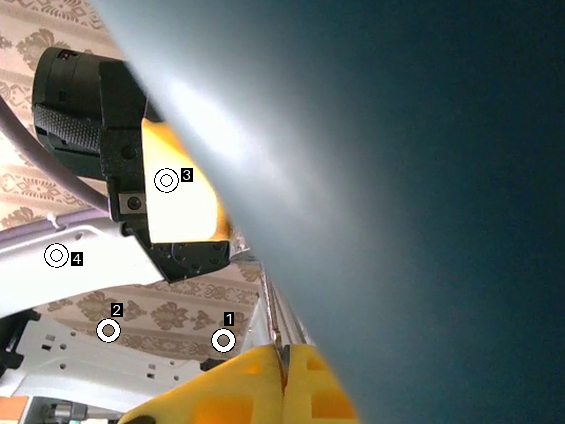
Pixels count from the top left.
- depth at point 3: 10.5 cm
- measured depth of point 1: 85.3 cm
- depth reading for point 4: 27.7 cm
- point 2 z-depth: 78.2 cm
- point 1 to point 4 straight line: 62.3 cm
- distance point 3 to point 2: 77.8 cm
